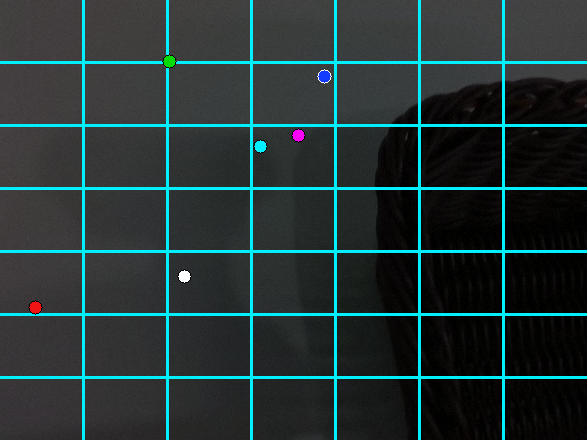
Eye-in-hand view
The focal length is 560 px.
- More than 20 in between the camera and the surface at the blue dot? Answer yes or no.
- No
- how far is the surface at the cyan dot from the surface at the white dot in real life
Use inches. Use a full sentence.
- The surface at the white dot and the surface at the cyan dot are 3.2 in apart.
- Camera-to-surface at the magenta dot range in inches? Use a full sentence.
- Relative to the camera, the surface at the magenta dot sits at a depth of 12.0 in.
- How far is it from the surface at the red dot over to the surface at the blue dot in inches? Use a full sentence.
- The real-world distance between the surface at the red dot and the surface at the blue dot is approximately 7.6 in.
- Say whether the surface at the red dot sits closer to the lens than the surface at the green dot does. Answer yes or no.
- Yes
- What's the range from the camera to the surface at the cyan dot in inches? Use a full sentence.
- The camera sees the surface at the cyan dot at a depth of 11.8 in.
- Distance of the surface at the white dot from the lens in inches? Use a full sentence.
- The surface at the white dot is at a depth of 10.8 in.
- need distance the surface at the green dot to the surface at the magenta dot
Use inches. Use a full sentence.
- The distance from the surface at the green dot to the surface at the magenta dot is 3.1 in.
